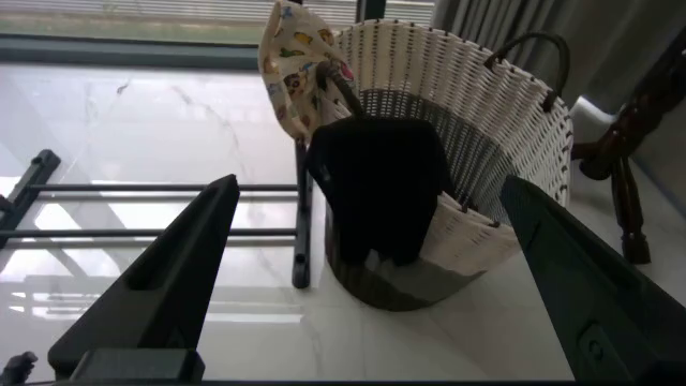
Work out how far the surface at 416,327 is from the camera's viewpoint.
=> 29.6 in
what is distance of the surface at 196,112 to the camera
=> 45.8 in
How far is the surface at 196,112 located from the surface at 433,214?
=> 39.5 in
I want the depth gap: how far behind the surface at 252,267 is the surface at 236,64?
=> 20.0 in
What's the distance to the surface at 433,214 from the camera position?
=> 16.4 in
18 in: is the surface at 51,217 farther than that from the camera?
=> yes
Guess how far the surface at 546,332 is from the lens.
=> 29.9 in
